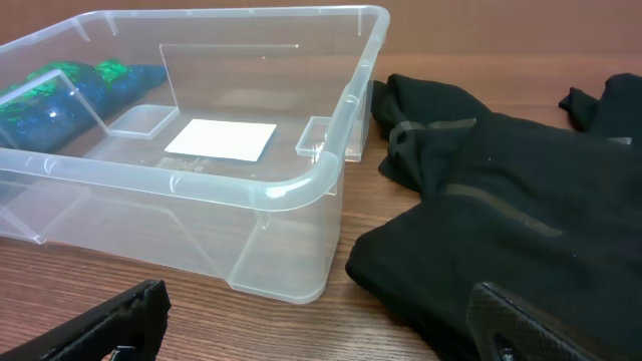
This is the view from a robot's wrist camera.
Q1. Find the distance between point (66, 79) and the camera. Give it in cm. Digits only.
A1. 36.3

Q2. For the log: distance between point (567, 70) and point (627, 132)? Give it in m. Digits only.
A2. 0.217

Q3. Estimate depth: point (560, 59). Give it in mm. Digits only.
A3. 503

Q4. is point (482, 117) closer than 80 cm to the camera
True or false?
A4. true

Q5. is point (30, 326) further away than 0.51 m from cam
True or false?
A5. false

